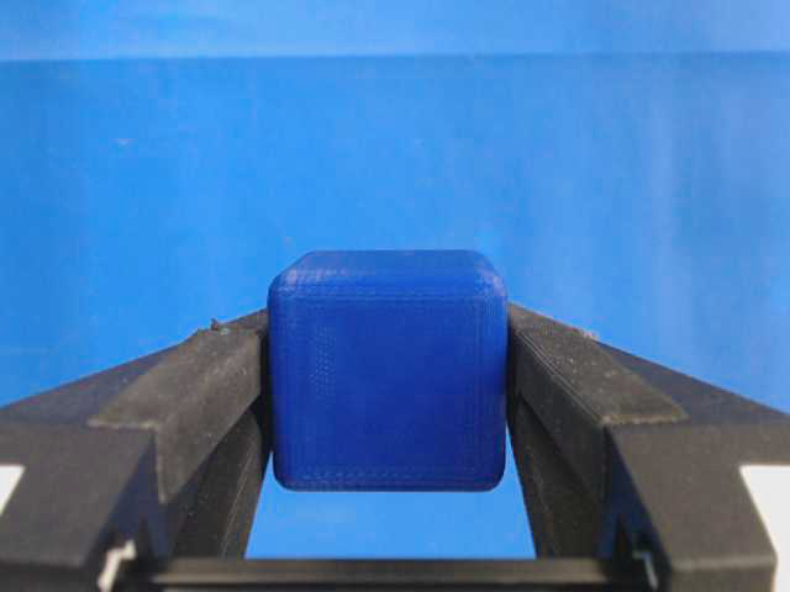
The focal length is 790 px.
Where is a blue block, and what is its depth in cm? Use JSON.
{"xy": [388, 370], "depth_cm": 13.6}
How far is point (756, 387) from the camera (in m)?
0.373
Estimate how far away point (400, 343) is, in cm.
13.5
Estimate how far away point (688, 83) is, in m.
0.359
